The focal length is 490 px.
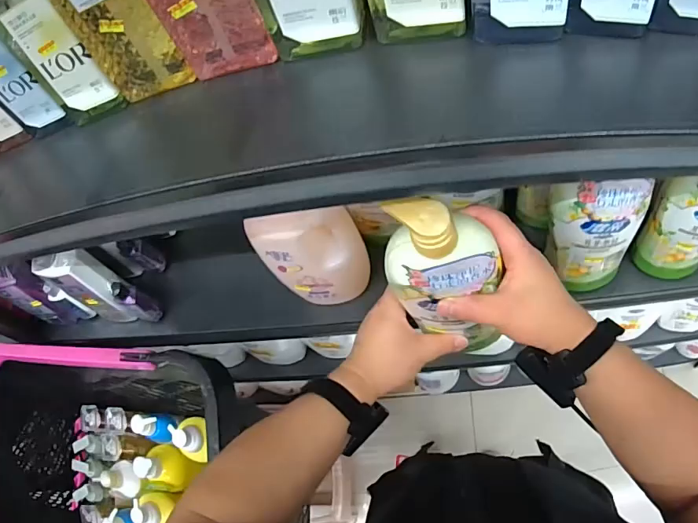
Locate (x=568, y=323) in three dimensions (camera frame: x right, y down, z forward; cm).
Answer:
(18.1, 5.2, 37.3)

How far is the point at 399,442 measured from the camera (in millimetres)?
1290

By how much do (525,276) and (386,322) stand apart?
0.149 meters

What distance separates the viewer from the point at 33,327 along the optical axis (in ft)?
2.426

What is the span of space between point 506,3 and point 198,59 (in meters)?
0.246

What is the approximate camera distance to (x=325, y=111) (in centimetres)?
36.3

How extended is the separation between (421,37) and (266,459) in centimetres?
36.2

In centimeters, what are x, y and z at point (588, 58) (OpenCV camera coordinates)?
(17.6, -16.1, 31.6)

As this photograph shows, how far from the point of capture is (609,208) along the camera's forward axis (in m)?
0.387

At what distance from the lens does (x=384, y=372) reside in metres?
0.453

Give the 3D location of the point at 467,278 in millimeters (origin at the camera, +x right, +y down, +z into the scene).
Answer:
(91, 14, 367)

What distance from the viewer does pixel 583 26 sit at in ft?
0.969

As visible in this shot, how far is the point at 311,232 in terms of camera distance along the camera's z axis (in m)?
0.509

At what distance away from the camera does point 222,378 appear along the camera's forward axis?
0.567m

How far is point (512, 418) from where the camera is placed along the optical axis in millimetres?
1252
